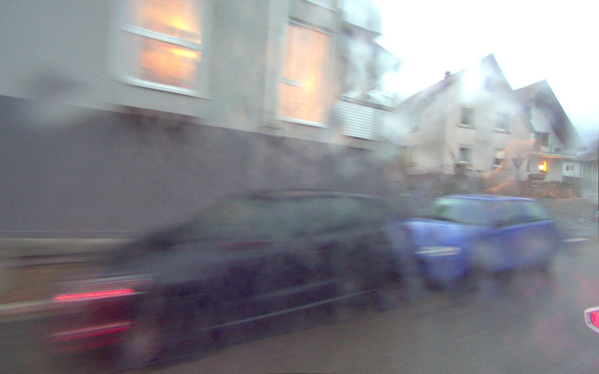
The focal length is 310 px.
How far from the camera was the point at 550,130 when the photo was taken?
34.2 m

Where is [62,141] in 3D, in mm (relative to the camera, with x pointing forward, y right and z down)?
(5752, -4476, -857)

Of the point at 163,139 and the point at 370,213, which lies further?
the point at 163,139

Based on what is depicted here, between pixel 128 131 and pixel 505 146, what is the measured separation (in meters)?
24.4

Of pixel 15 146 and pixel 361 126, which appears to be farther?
pixel 361 126

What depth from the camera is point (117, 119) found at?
6113mm

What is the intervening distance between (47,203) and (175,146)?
8.08ft

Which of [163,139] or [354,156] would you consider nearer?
[163,139]

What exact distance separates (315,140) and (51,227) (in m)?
5.81

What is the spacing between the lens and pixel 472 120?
21792mm

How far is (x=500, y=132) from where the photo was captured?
22210mm

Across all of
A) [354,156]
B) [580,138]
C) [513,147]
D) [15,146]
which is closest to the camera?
[15,146]

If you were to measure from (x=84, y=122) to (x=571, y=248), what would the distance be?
11.9 meters

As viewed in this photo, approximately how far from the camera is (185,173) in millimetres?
6675

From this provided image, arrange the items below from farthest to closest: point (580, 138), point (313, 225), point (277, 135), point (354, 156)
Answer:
point (580, 138)
point (354, 156)
point (277, 135)
point (313, 225)

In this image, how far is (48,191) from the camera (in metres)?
5.69

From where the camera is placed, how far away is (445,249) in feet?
14.9

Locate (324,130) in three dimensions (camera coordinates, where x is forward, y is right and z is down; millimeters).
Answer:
(8038, 590, -1469)

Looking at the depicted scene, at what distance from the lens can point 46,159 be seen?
18.5ft

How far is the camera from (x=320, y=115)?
810cm

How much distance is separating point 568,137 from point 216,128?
40.6m

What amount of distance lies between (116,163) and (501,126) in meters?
24.8

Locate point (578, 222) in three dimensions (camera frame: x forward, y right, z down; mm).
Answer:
(14378, 12961, 1481)
